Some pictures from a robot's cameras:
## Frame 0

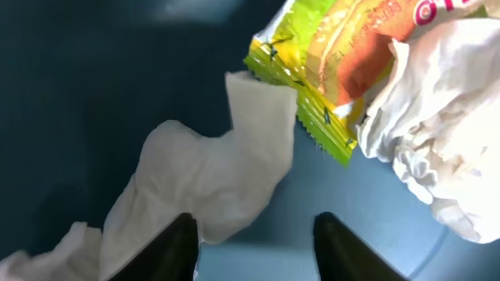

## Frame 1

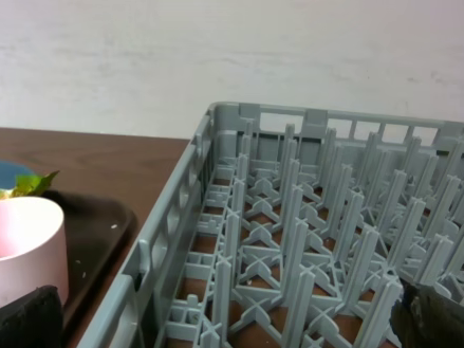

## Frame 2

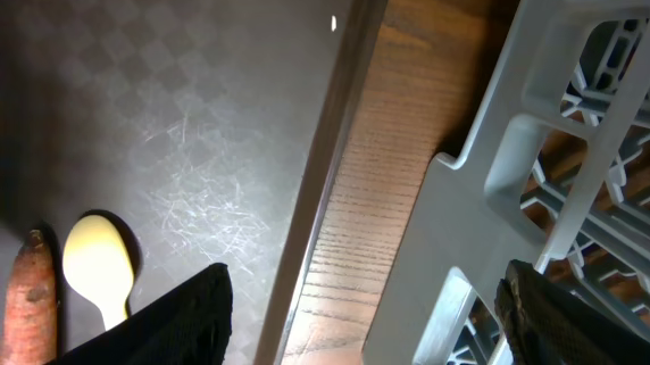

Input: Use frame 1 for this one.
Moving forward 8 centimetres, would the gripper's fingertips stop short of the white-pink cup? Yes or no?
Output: yes
